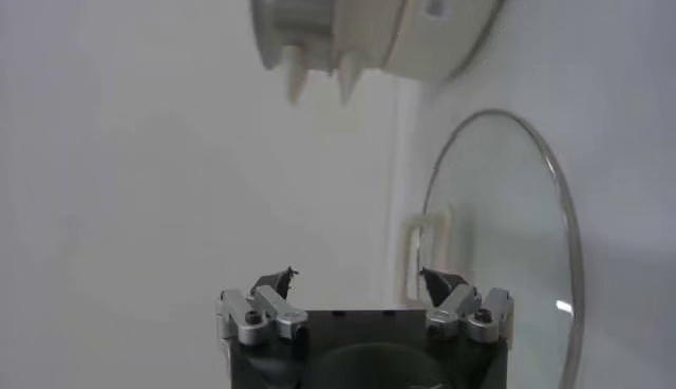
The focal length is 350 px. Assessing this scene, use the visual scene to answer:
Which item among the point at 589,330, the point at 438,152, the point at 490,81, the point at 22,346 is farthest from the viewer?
the point at 22,346

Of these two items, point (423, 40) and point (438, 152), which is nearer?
point (423, 40)

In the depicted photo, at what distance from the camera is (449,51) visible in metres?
0.354

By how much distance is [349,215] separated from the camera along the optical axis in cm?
67.0

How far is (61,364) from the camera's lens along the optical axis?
585 millimetres

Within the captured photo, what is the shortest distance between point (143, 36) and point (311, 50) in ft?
1.556

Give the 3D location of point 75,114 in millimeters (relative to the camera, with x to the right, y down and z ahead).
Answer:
(-479, -147, 622)

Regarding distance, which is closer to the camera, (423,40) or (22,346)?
(423,40)

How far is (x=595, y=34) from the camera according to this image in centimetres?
19.3

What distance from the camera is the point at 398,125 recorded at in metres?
0.619

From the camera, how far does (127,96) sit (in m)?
0.635

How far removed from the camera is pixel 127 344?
1.966 ft

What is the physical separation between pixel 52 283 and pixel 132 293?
13.4 cm

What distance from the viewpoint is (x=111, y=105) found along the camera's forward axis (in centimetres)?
63.1

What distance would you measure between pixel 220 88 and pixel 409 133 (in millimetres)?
369

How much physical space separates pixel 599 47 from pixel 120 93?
0.712m

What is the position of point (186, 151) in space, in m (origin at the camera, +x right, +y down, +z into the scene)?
(-0.284, -0.082, 0.641)

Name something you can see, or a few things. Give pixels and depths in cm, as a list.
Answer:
- cover [550,200]: 22.1 cm
